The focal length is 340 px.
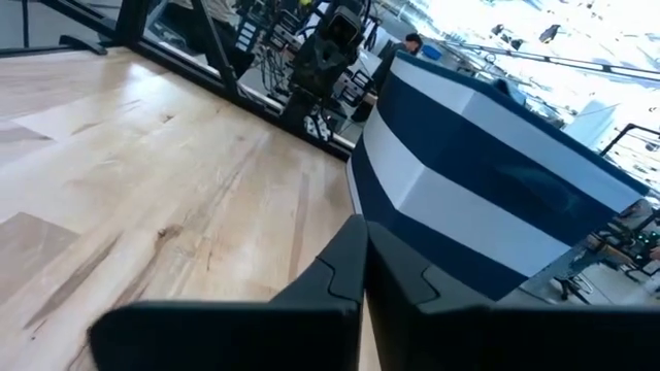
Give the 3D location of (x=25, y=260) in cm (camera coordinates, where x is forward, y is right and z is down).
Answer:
(22.2, -20.3, 4.9)

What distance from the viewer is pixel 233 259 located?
12.73 inches

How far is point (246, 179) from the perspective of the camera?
469 millimetres

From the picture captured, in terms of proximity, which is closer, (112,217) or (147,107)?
(112,217)

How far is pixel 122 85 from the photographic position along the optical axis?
0.518m

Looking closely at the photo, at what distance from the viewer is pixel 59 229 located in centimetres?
25.3

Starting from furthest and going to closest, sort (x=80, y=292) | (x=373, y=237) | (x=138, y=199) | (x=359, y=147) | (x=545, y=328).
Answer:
(x=359, y=147) > (x=138, y=199) > (x=80, y=292) > (x=373, y=237) > (x=545, y=328)

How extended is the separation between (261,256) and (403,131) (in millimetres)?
246

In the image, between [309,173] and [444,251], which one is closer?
[444,251]

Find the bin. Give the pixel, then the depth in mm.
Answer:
(485, 176), 372 mm

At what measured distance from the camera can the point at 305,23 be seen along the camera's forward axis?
0.523 m

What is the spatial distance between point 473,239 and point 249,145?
1.238 ft

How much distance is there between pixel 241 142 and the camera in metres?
0.569

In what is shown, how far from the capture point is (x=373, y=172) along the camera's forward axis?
20.45 inches

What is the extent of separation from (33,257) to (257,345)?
27.2 centimetres

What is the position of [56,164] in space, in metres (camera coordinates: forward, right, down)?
(0.308, -0.253, -0.020)

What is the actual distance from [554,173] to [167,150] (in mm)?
459

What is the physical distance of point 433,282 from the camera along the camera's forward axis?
0.066m
